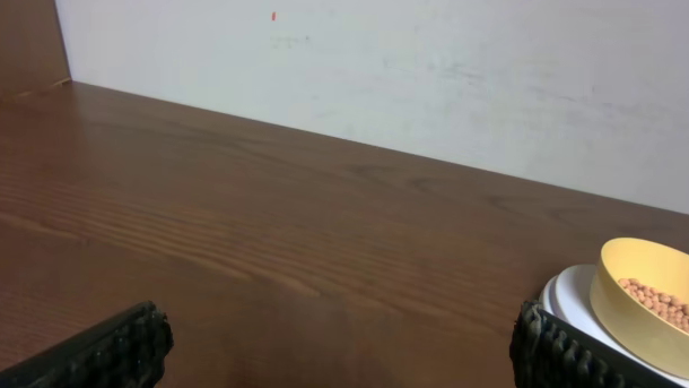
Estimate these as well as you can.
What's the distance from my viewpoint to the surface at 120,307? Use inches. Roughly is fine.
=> approx. 11 in
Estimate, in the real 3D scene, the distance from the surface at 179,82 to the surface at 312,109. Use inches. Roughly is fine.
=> approx. 9 in
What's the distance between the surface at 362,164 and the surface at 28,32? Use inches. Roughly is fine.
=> approx. 21 in
